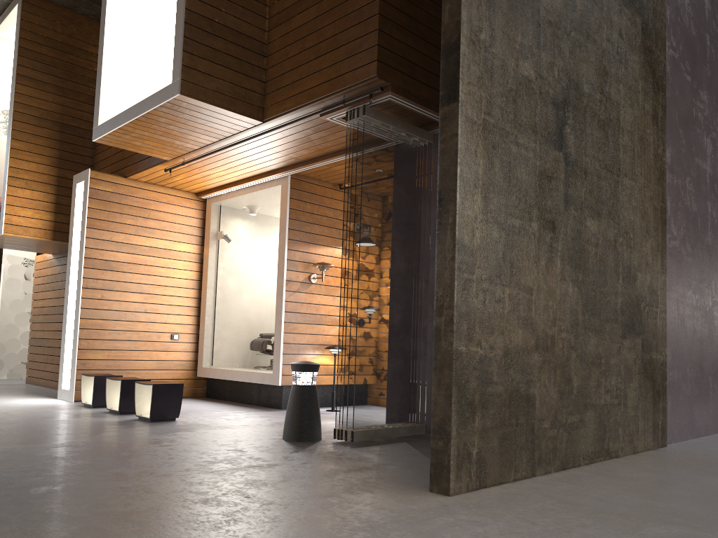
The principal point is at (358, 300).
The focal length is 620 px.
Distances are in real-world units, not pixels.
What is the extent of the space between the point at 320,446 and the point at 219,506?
206 cm

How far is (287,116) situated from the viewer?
19.9 ft

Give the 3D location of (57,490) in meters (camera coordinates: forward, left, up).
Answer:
(3.37, 1.63, -1.03)

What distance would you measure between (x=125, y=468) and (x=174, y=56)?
12.3 ft

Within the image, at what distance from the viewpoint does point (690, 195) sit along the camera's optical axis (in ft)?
22.0

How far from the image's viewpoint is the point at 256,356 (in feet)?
32.2

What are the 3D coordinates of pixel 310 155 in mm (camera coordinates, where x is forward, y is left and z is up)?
(7304, 573, 1697)

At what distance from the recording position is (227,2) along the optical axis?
6020 millimetres

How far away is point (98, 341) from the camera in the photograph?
27.1 ft

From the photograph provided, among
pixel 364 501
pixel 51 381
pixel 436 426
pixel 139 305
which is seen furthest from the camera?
pixel 51 381

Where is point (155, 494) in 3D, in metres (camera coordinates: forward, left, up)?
(3.35, 1.10, -1.05)

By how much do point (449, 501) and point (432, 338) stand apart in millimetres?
2941

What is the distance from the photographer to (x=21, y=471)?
380 cm

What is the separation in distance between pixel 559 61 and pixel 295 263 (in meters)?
4.33

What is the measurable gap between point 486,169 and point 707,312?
447 cm

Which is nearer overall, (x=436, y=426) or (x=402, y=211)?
(x=436, y=426)

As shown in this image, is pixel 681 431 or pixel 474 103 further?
pixel 681 431

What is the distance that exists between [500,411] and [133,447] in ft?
9.27

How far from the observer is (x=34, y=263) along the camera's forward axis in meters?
12.1

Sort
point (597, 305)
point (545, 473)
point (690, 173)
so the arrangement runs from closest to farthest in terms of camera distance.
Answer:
point (545, 473), point (597, 305), point (690, 173)

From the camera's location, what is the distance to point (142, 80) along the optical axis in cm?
734

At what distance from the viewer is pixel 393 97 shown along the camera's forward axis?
534 centimetres

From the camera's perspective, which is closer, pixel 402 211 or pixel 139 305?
pixel 402 211
